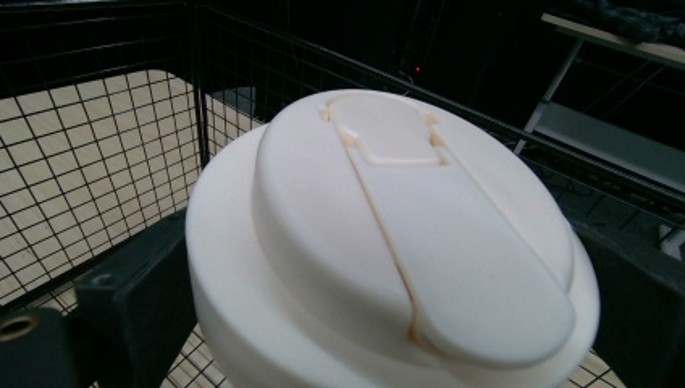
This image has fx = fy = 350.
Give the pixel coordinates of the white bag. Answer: No white bag visible.
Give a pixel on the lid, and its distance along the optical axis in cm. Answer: column 404, row 225, 6 cm
